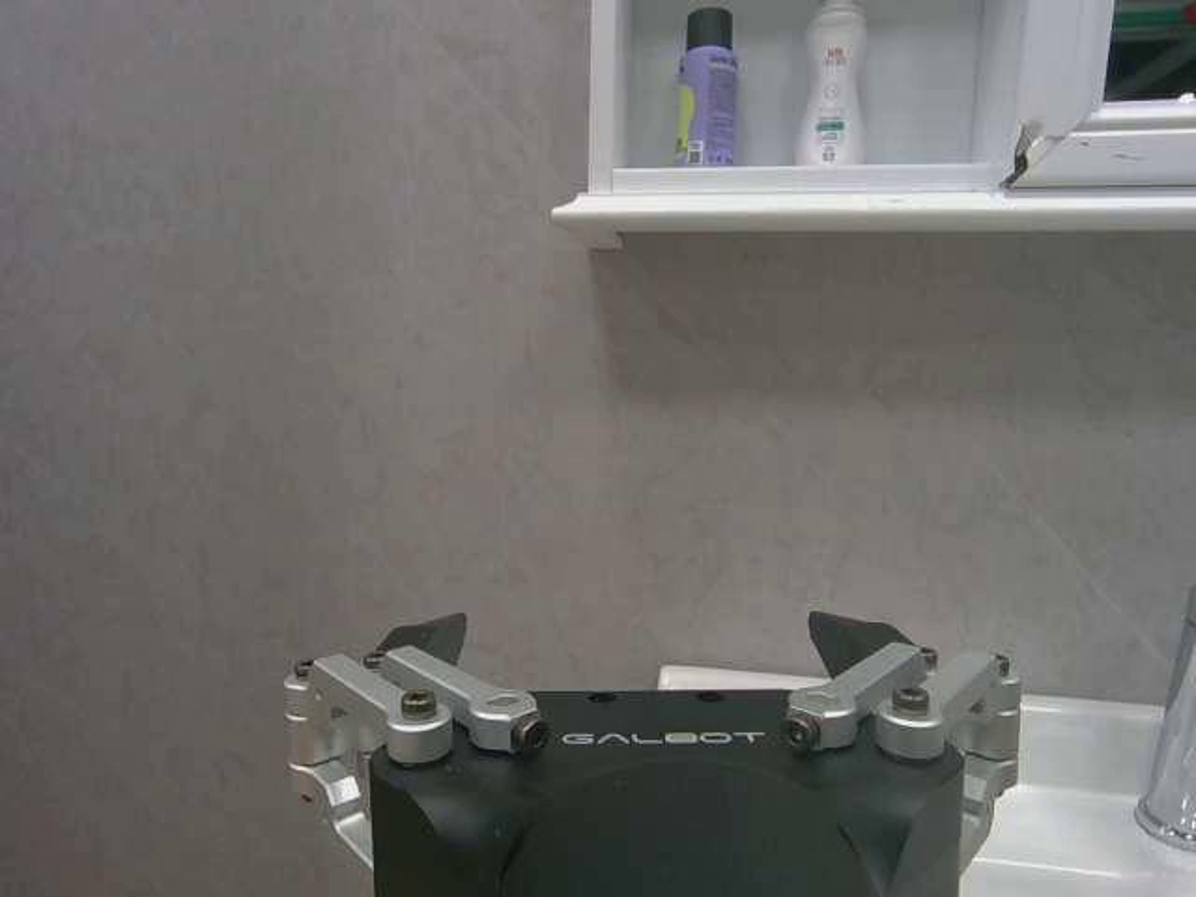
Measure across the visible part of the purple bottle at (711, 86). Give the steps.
Actual size ≈ 4.1 cm
Opposite edges: (680, 85), (736, 88)
Size in pixels = √((736 − 680)² + (88 − 85)²) = 56 px
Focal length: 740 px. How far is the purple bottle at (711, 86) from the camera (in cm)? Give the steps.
Depth = focal length × actual size ÷ size in pixels = 740 × 4.1 ÷ 56 = 54.2 cm
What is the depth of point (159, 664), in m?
0.77
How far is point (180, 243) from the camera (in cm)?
69.7
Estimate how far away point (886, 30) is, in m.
0.56
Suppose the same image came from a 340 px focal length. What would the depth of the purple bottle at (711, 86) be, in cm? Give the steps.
Depth = focal length × actual size ÷ size in pixels = 340 × 4.1 ÷ 56 = 24.9 cm
